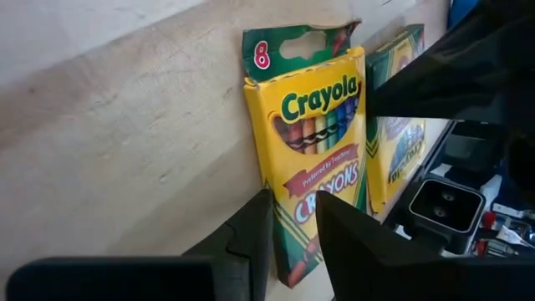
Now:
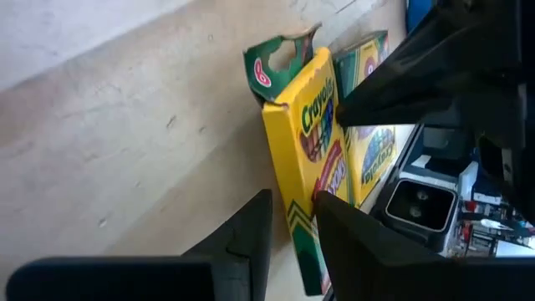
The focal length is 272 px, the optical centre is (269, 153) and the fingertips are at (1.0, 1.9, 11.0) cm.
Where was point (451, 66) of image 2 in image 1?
[499, 60]
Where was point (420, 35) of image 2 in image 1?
[466, 27]
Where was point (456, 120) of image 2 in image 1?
[497, 118]
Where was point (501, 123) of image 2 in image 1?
out of view
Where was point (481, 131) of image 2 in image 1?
[520, 133]
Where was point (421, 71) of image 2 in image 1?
[468, 62]
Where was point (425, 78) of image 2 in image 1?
[468, 70]
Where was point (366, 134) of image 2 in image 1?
[395, 134]
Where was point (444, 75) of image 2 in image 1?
[489, 70]
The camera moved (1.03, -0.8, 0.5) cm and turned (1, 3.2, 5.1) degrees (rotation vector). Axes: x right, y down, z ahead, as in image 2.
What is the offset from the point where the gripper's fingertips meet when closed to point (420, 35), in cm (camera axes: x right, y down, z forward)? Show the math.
Match in image 1: (466, 27)
Lens distortion: small, but there's too little parallax to triangulate reliably
Depth: about 12.4 cm
Right of the camera = (x - centre x) * depth / focal length = (420 - 269) * 12.4 / 272 = 6.9 cm
Down from the camera = (y - centre y) * depth / focal length = (35 - 153) * 12.4 / 272 = -5.4 cm
Offset = (right, down, depth) - fingertips = (6.9, -5.4, 12.4) - (1.0, 1.9, 11.0) = (5.9, -7.3, 1.4) cm
If I closed now, would that point be between the fingertips? no
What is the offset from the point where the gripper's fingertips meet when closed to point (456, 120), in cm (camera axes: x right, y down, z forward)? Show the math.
Match in image 1: (497, 118)
Lens distortion: small
With the camera's turn undone = (497, 118) rotated by (-1, -3.2, -5.1) degrees = (468, 106)
Disparity in y = 106 - 120 = -14 px
Pixels from centre = 106 - 153 = -47 px
Depth = (focal length * move down - pixels from centre * move ahead) / disparity = (272 * (-0.8) - (-47) * 0.5) / (-14) = (-217.6 - (-23.5)) / (-14) = -194.1 / (-14) = 13.9 cm
Right of the camera = (x - centre x) * depth / focal length = (456 - 269) * 13.9 / 272 = 9.6 cm
Down from the camera = (y - centre y) * depth / focal length = (120 - 153) * 13.9 / 272 = -1.7 cm
Offset = (right, down, depth) - fingertips = (9.6, -1.7, 13.9) - (1.0, 1.9, 11.0) = (8.6, -3.6, 2.9) cm
If I closed now, would that point be between the fingertips? no
